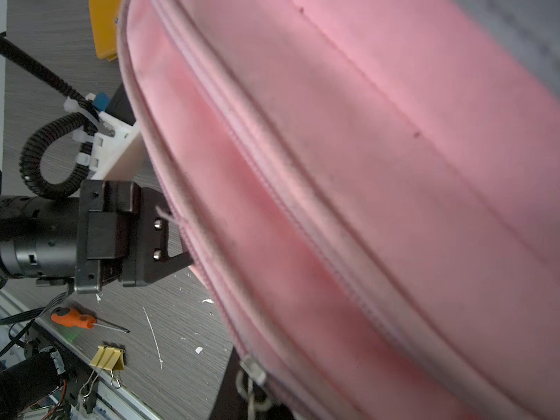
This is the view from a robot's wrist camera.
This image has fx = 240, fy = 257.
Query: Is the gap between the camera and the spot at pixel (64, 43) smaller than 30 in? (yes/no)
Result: Yes
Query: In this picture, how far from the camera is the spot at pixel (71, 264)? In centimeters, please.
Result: 13.6 cm
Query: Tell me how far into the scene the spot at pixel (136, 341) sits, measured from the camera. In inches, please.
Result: 12.2 in
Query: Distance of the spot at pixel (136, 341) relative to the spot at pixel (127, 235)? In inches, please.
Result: 9.9 in
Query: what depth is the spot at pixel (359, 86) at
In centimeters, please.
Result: 6.8 cm
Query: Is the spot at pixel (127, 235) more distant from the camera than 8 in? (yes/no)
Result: No
